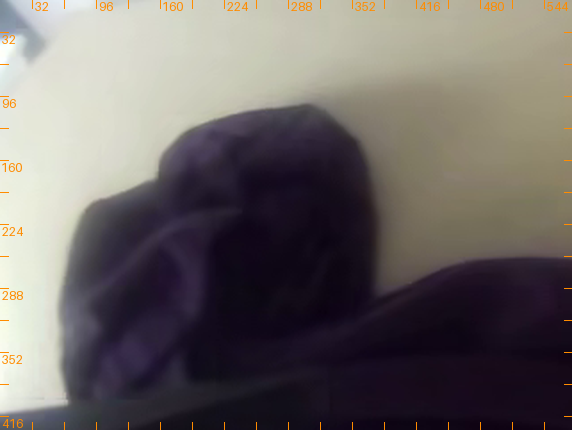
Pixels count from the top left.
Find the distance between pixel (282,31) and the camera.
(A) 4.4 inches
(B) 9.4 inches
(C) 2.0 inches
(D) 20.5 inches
D

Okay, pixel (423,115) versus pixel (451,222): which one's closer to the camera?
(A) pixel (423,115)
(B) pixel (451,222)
B

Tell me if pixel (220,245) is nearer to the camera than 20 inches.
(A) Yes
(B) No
A

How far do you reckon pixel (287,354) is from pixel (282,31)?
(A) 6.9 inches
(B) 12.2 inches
B

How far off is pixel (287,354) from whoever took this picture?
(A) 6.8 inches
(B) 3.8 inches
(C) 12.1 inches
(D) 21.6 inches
C

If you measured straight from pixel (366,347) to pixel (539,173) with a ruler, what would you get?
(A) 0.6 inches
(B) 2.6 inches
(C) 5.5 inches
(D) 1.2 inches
C

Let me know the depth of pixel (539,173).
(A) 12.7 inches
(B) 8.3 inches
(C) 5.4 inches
A

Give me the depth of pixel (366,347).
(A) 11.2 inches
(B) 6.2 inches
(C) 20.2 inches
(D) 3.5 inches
A

